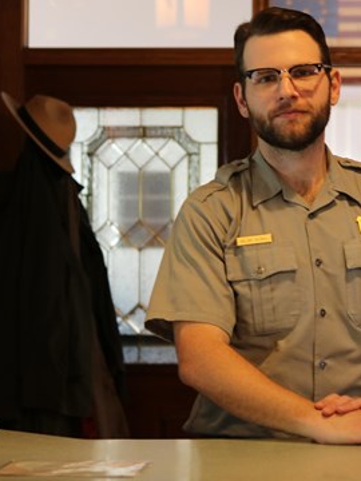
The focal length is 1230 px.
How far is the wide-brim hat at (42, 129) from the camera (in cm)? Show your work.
Opposite edges: (0, 96), (74, 170)
True span: about 34.5 cm
Span in pixels = sqrt((74 - 0)^2 + (170 - 96)^2) = 105 px
Depth = focal length * true span / span in pixels = 1230 * 34.5 / 105 = 404.1 cm
